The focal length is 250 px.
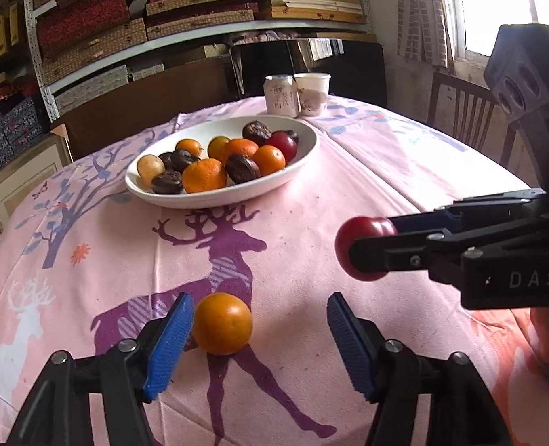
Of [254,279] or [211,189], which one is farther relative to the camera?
[211,189]

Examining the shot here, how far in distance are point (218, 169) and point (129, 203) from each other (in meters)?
0.15

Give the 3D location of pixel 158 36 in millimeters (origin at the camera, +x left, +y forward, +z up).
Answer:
(511, 814, 874)

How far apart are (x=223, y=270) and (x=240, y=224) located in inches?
2.12

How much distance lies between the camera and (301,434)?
94 millimetres

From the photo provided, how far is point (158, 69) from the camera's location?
944 millimetres

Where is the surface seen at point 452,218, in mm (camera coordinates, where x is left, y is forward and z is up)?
(-110, 125, 4)

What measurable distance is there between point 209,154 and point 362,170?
0.639 ft

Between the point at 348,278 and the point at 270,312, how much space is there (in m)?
0.06

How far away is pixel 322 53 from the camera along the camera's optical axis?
1.09 metres

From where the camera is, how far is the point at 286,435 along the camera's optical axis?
0.310 ft

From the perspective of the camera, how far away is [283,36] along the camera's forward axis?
115.3 cm

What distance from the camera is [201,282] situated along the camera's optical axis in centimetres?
18.2

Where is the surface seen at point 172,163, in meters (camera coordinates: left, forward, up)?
(0.124, 0.281, 0.074)

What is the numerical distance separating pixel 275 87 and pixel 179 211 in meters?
0.32

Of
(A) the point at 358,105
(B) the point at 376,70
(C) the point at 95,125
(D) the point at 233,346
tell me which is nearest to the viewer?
(D) the point at 233,346

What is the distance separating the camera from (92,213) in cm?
27.8

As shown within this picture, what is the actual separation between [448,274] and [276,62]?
48.95 inches

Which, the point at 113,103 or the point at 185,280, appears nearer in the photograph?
the point at 185,280

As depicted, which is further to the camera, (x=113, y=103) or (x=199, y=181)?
(x=113, y=103)

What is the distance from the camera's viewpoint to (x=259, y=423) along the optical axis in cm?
10.2

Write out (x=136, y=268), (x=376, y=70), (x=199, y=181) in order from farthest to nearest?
(x=376, y=70) > (x=199, y=181) > (x=136, y=268)

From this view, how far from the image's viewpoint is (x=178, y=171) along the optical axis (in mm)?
282
